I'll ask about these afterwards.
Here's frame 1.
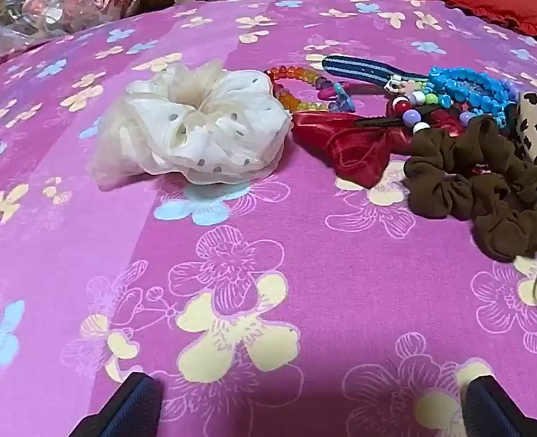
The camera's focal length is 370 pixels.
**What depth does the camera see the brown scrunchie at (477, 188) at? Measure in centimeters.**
13.9 cm

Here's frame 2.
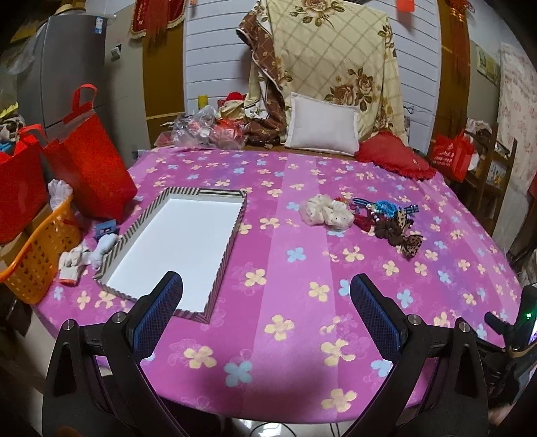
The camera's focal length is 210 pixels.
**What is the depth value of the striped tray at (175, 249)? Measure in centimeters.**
38.1 cm

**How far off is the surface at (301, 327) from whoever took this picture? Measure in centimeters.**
26.6 cm

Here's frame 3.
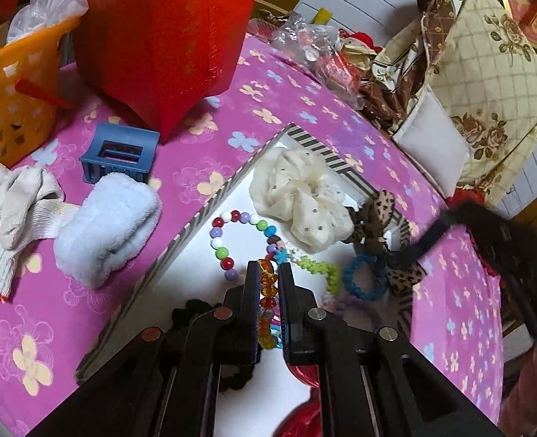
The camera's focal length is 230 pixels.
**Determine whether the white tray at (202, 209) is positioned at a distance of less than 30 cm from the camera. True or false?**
true

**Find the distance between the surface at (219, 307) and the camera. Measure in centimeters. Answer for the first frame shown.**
13.3 cm

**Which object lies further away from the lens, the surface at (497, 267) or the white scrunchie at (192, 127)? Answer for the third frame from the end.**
the white scrunchie at (192, 127)

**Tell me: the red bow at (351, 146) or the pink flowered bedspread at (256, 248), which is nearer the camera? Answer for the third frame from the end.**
the pink flowered bedspread

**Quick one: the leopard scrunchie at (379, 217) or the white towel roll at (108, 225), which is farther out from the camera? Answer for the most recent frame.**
the leopard scrunchie

